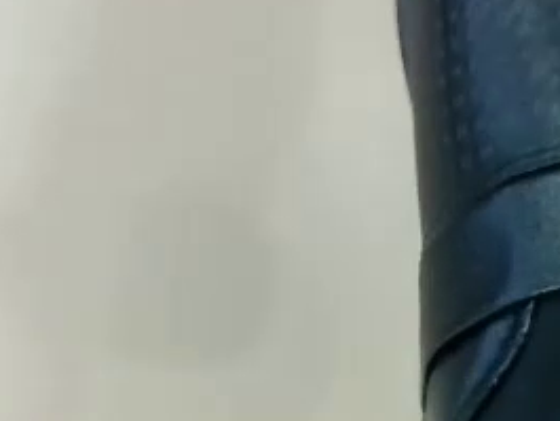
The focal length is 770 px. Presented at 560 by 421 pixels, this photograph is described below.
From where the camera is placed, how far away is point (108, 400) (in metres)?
0.462

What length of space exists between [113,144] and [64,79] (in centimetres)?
4.9

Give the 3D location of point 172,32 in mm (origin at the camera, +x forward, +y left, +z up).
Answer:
(404, 60, 95)

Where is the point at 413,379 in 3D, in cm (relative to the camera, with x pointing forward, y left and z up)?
(39.8, -7.0, -9.0)

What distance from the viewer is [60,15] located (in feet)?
1.390

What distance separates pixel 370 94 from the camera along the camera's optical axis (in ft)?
1.240

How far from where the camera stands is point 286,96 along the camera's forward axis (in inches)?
15.41

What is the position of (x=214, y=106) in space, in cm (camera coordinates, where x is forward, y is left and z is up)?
(40.4, 3.5, 5.5)

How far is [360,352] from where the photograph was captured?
40.4 cm

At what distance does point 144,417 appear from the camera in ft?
1.496

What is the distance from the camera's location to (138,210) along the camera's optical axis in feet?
1.409

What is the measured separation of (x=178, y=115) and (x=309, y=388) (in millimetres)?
165

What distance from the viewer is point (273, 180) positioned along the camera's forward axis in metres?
0.401

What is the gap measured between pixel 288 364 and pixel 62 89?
0.664ft

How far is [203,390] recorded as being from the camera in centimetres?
43.9
